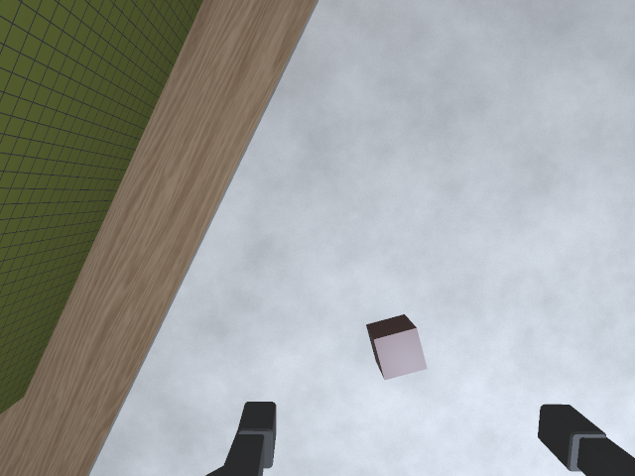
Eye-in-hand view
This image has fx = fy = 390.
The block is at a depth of 10.6 in.
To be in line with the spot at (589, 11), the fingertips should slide 6.8 in right.
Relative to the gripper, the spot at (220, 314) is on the left.
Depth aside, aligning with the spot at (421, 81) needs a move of 2.1 in right and 5.9 in up.
